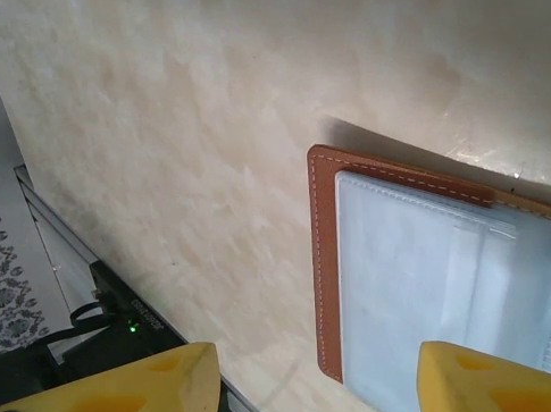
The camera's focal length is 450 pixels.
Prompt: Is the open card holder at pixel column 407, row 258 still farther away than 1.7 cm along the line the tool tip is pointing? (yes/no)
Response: Yes

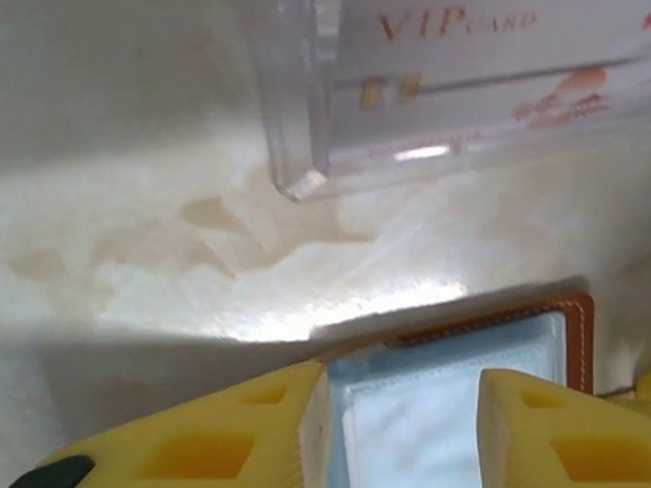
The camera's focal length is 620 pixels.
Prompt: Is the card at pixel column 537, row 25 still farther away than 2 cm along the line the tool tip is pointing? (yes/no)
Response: Yes

